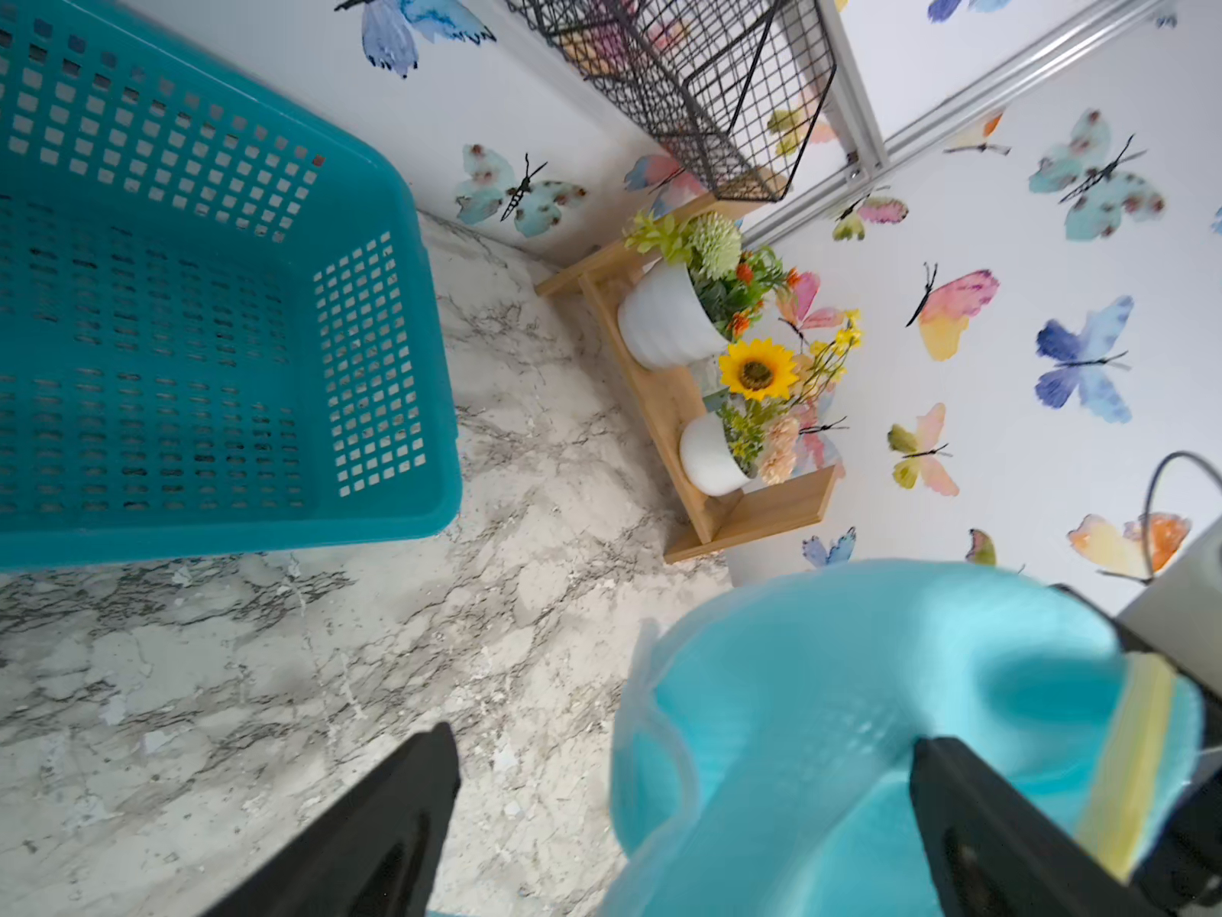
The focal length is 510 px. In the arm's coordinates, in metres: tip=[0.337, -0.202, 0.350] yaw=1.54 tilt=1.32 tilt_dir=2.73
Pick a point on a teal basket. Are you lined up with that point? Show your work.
Teal basket: at (199, 393)
Going straight down, the gripper lands at: (123, 837)
Error right in the image ≈ -0.074 m (as if seen from straight overhead; perspective puts the point's pixel right of the landing spot)
Error up in the image ≈ 0.214 m
Image right, in the arm's axes = (cos(yaw), sin(yaw)) = (cos(1.54), sin(1.54)) = (0.031, 1.000)
Image up, in the arm's axes = (-sin(yaw), cos(yaw)) = (-1.000, 0.031)
Move = error right × image right + error up × image up = -0.074 × (0.031, 1.000) + 0.214 × (-1.000, 0.031) = (-0.216, -0.067) m
Goal = tip + move = (0.337, -0.202) + (-0.216, -0.067) = (0.121, -0.269) m
Distance to move = √((-0.216)² + (-0.067)²) = 0.226 m
Lined up (within 0.02 m)? 0.226 ≥ 0.02, so no
